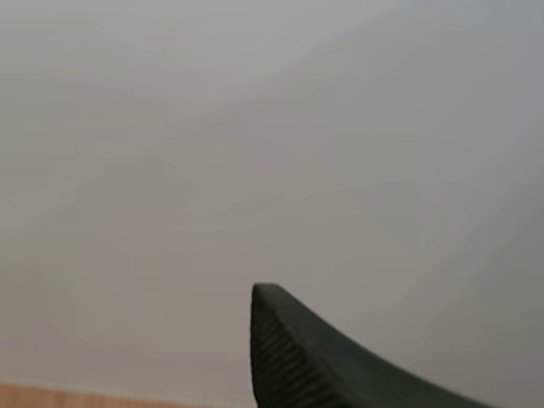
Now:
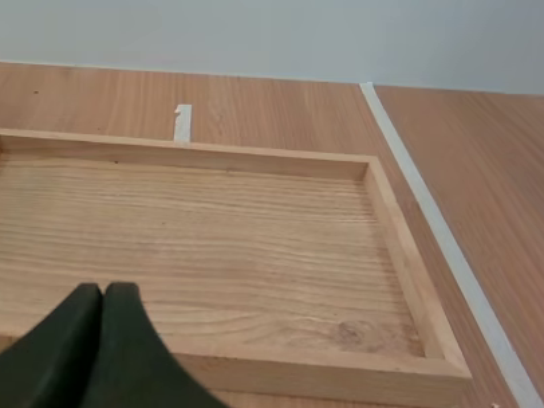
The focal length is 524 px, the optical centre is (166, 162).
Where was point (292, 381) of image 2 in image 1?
out of view
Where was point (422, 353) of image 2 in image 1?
out of view
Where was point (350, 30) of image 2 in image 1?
hidden
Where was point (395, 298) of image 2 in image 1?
out of view
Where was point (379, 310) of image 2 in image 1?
out of view
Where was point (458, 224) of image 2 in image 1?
out of view
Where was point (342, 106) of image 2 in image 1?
out of view
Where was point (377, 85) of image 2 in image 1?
hidden
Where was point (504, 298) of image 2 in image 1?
out of view
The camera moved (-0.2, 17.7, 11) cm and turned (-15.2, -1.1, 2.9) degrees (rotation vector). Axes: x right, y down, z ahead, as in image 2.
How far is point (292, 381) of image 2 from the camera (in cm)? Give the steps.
Same point in image 1: out of view, so can't triangulate
Depth ≈ 22.5 cm
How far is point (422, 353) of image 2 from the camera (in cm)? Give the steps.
Same point in image 1: out of view, so can't triangulate
Depth ≈ 24.1 cm
